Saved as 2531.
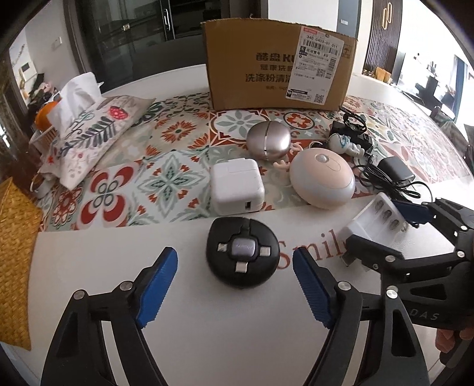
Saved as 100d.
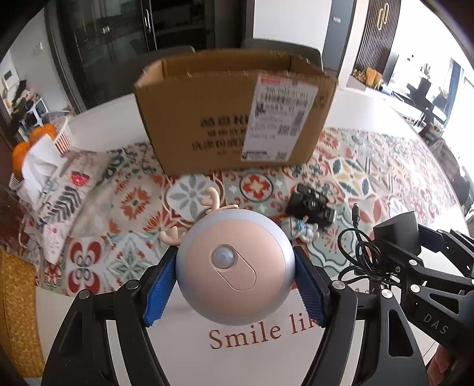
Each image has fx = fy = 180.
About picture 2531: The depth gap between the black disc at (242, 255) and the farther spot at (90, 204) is 0.06 m.
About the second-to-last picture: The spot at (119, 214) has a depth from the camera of 0.17 m.
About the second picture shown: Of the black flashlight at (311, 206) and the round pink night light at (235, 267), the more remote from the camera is the black flashlight.
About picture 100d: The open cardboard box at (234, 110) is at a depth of 0.19 m.
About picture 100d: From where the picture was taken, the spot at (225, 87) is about 0.16 m away.
